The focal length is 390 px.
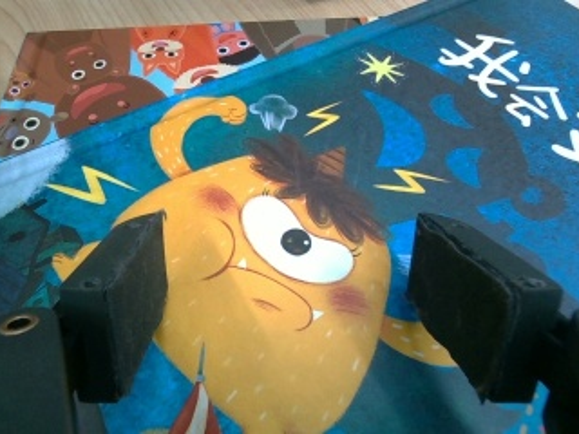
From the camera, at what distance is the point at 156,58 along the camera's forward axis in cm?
16.1

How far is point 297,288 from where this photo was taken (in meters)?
0.106

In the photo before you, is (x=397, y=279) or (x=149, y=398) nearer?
(x=149, y=398)

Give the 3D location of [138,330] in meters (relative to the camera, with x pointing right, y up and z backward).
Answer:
(-0.028, -0.021, -0.071)

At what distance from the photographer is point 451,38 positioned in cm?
16.5

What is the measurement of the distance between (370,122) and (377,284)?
0.195 feet

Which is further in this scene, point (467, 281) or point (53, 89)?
point (53, 89)

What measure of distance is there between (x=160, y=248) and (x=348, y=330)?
51mm

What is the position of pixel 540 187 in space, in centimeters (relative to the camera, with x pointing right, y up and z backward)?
(7.8, 0.9, -12.9)

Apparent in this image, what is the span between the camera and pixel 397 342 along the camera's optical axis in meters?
0.101

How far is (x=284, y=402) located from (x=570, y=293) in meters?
0.082

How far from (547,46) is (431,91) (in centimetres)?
5.9

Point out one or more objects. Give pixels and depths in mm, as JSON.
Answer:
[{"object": "blue book", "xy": [433, 136], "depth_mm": 137}]

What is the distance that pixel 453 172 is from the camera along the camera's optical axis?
130 millimetres

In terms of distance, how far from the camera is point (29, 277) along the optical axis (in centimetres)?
10.1

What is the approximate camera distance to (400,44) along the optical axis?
161mm

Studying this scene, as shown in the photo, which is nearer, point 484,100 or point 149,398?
point 149,398

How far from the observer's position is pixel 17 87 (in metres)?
0.148
